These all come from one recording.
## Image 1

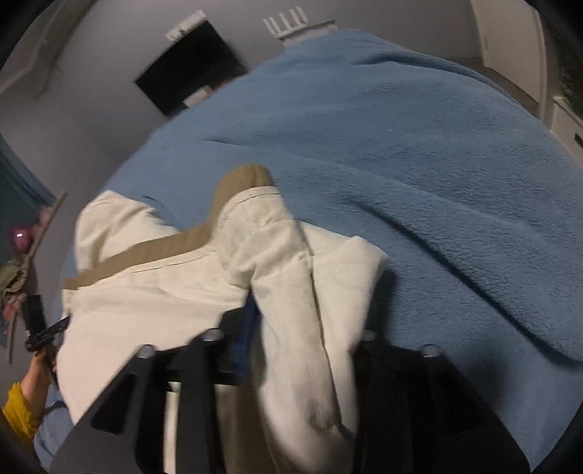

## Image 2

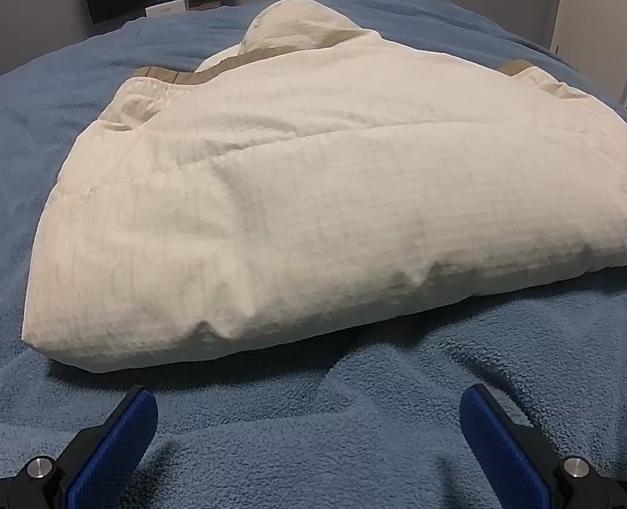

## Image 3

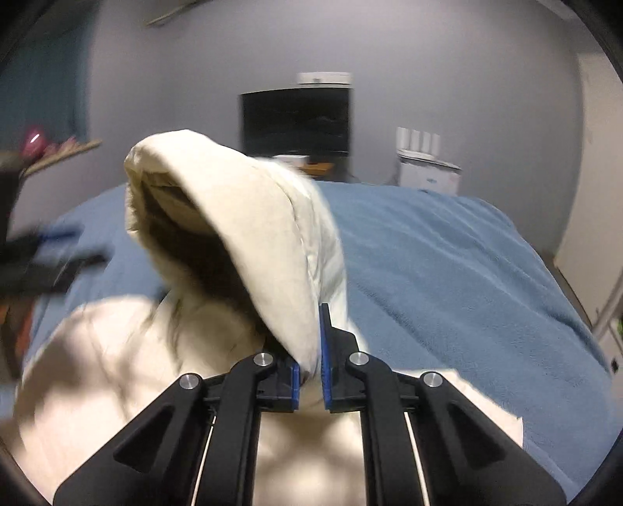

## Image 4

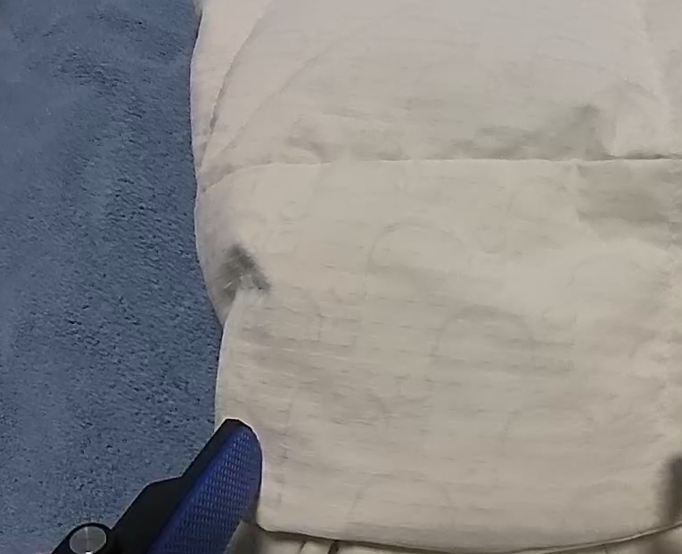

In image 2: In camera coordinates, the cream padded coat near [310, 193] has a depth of 17.5 cm.
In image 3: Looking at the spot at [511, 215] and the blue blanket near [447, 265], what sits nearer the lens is the blue blanket near [447, 265].
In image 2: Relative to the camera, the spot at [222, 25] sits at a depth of 64.9 cm.
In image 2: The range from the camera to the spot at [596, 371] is 15.2 cm.
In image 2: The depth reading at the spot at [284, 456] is 13.0 cm.
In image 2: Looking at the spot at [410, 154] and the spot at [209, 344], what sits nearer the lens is the spot at [209, 344].
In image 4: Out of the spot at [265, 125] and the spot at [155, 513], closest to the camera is the spot at [155, 513].
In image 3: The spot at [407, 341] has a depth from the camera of 23.9 cm.
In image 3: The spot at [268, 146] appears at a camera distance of 144.1 cm.
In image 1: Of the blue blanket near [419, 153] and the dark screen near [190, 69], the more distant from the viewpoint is the dark screen.
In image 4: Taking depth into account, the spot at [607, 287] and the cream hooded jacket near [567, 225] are 1.9 cm apart.
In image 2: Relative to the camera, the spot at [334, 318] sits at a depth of 16.7 cm.
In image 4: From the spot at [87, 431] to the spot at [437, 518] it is 12.5 cm.
